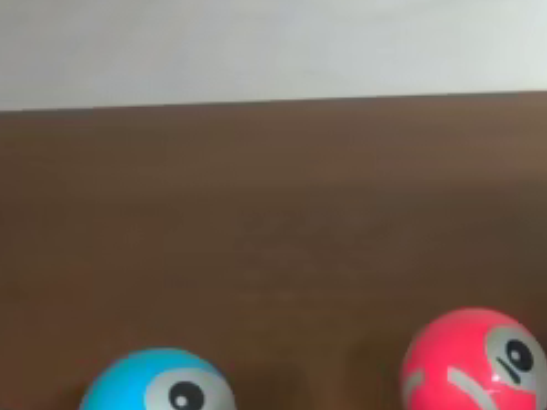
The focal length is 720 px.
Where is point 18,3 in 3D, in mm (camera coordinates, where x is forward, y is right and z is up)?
(613, -203, 164)

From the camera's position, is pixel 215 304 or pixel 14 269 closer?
pixel 215 304

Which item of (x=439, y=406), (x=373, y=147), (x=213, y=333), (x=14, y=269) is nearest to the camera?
(x=439, y=406)

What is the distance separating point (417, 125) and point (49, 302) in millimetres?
302

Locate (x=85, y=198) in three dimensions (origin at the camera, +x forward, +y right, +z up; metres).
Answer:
(0.519, -0.126, 0.005)

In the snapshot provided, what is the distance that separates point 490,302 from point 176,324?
167 millimetres

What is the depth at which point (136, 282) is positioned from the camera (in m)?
0.427

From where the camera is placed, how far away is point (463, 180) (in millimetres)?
483

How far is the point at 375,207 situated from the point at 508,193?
0.089 metres

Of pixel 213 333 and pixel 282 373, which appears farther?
pixel 213 333

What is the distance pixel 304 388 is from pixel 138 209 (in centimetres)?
20.7

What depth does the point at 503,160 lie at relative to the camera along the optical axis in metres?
0.502

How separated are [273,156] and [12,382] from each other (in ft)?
0.805

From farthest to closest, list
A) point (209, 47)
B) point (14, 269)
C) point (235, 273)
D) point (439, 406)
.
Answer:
1. point (209, 47)
2. point (14, 269)
3. point (235, 273)
4. point (439, 406)

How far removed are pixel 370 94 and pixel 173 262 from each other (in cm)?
26.0

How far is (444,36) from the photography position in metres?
0.581

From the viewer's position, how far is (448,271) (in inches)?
15.81

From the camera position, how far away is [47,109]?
662mm

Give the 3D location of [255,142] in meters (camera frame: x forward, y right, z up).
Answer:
(0.567, -0.011, 0.048)

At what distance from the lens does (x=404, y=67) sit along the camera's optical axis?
1.968ft

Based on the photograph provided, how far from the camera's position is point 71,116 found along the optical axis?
644 millimetres

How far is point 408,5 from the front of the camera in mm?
572
